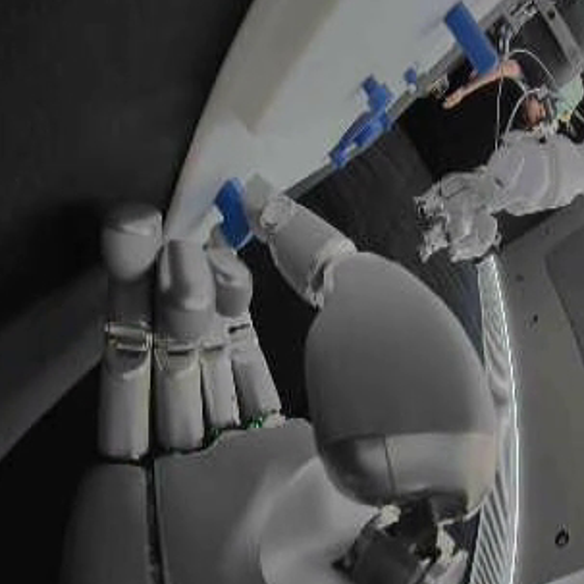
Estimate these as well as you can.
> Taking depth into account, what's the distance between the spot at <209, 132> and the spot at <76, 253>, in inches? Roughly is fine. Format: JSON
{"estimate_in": 2}
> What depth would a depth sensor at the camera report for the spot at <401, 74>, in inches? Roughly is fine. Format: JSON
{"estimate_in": 7}
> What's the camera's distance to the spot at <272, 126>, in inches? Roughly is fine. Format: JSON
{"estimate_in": 3}
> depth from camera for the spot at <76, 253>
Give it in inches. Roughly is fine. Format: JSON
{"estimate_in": 3}
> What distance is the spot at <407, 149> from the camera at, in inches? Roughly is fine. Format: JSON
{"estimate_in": 85}
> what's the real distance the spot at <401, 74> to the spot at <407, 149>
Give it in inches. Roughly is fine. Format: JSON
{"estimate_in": 94}
